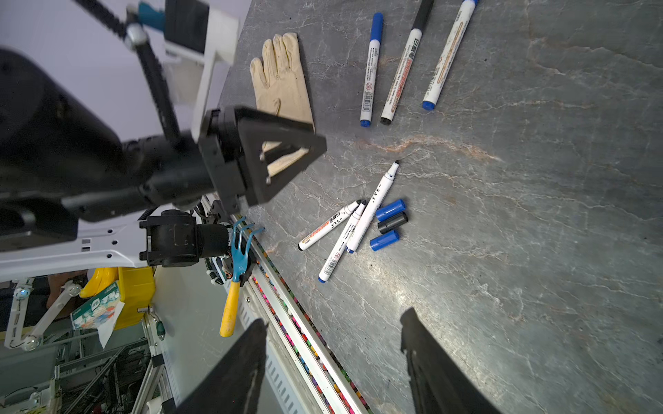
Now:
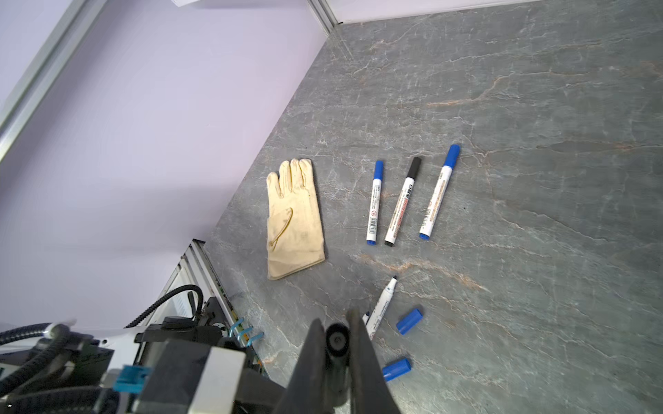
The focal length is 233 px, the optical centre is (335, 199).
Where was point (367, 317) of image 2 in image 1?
[362, 205]
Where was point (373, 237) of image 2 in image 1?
[368, 116]
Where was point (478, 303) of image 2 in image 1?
[486, 176]
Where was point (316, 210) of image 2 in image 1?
[305, 95]
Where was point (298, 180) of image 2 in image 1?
[283, 62]
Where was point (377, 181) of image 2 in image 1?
[374, 43]
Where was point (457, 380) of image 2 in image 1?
[451, 255]
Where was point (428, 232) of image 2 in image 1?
[433, 98]
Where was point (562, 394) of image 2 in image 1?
[570, 262]
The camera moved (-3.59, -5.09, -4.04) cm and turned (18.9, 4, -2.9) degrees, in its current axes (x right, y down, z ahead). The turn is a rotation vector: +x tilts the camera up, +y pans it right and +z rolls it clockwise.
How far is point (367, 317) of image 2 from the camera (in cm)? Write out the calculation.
Match in image 1: (362, 205)
Lens distortion: small, but non-square pixels can throw off triangulation
Depth by eye: about 32.2 cm
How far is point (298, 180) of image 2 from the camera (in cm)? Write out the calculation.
Match in image 1: (283, 62)
Lens distortion: small, but non-square pixels can throw off triangulation
Depth by eye: about 49.7 cm
